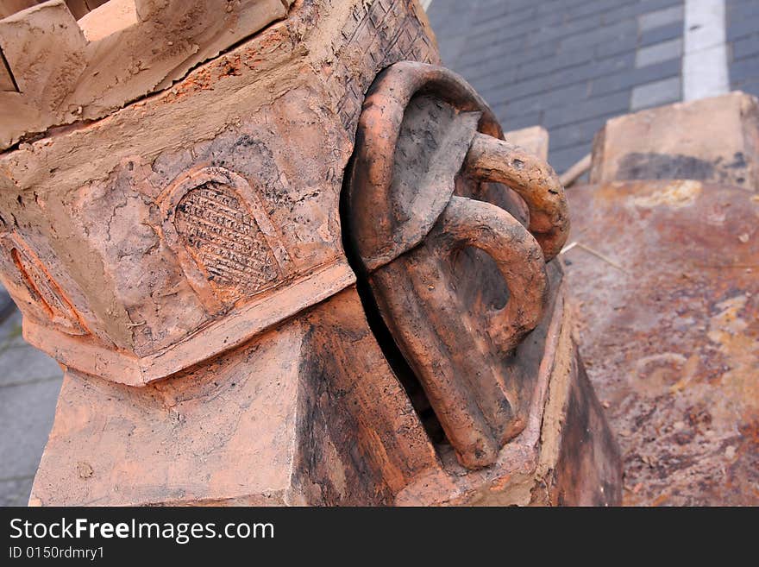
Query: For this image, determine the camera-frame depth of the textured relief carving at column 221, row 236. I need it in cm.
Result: 92.8 centimeters.
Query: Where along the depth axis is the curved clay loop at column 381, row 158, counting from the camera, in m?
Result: 0.946 meters.
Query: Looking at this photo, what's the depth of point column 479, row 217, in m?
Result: 0.991 meters.
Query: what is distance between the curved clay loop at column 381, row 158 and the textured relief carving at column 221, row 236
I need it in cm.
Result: 12.8 centimeters.
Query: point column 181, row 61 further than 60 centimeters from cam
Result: Yes.
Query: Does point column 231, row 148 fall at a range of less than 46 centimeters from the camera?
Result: No.
